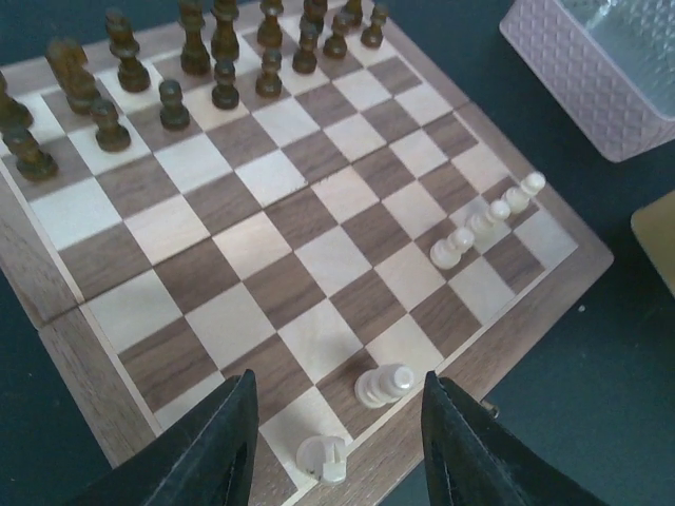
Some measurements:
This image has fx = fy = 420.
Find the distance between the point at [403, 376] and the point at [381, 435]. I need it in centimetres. Approx. 4.7 centimetres
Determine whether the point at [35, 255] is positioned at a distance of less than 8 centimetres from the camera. No
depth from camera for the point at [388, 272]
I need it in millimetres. Approx. 221 millimetres
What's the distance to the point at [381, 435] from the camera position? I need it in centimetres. Approx. 18.6 centimetres
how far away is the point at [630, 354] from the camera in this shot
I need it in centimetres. Approx. 26.5 centimetres
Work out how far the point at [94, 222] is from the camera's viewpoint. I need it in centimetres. Approx. 19.5 centimetres
